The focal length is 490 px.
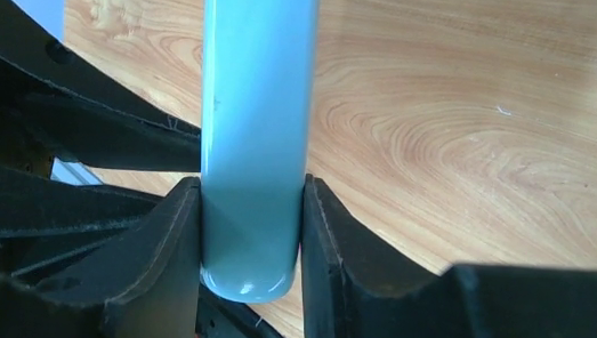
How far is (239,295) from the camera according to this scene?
0.451ft

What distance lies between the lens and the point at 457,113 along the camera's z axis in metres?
0.240

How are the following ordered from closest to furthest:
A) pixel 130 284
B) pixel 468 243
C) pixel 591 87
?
pixel 130 284
pixel 591 87
pixel 468 243

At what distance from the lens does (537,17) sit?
0.209 metres

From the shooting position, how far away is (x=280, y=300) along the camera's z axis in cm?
34.7

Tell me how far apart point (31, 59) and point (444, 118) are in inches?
7.30

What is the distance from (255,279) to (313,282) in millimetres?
28

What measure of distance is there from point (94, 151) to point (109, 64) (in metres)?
0.301

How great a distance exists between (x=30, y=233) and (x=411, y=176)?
0.623ft

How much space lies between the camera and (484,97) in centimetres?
23.0

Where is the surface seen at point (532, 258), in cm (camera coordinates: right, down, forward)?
(10.3, 3.9, 23.3)

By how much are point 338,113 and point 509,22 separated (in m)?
0.101

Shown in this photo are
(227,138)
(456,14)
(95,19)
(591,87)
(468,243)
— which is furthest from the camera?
(95,19)

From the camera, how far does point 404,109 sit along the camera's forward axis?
257 millimetres

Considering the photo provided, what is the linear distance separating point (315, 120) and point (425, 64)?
7.6 centimetres

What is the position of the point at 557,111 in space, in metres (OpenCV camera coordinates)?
(0.107, -0.024, 0.213)

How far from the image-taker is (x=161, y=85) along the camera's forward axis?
0.391m

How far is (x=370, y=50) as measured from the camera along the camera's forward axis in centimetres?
26.2

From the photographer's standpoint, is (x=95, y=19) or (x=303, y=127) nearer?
(x=303, y=127)

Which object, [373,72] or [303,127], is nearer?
[303,127]

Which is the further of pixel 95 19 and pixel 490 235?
pixel 95 19

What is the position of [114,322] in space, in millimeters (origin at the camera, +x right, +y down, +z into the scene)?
(-23, 19, 60)

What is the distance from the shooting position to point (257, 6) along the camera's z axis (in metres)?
0.113
